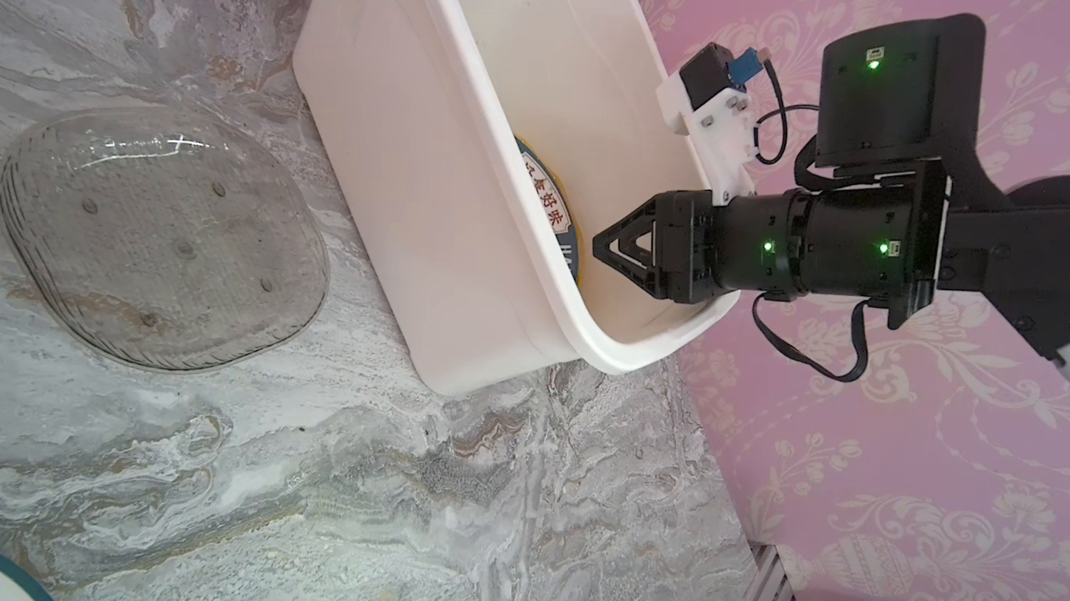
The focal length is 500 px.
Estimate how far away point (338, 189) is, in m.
0.376
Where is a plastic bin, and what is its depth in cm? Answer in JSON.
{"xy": [461, 43], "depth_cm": 23.5}
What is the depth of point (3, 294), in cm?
23.9
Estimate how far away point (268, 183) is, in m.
0.340
